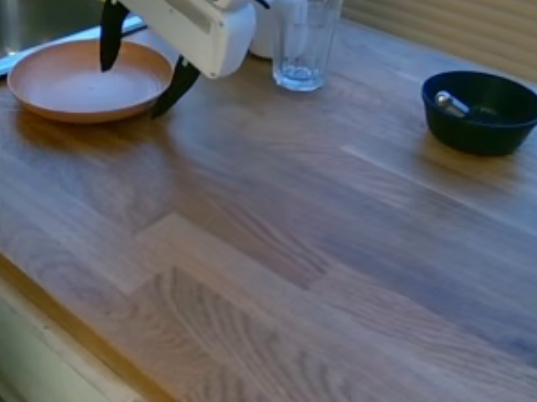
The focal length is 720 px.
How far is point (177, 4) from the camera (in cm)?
68.7
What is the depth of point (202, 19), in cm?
67.1
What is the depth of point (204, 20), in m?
0.670
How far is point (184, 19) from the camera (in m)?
0.683
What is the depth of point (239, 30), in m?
0.651
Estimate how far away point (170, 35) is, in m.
0.702
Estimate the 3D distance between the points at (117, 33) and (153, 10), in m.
0.074
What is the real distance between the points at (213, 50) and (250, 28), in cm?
3.9
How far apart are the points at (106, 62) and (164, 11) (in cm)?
12.1
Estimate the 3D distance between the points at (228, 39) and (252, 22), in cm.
3.2
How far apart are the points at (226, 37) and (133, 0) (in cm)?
12.4
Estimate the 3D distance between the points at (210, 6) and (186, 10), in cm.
4.2
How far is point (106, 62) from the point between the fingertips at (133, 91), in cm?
4.4
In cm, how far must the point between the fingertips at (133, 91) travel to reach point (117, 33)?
6.7
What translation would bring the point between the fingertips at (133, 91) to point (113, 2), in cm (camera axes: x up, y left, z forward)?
9.1, 1.9, -3.9
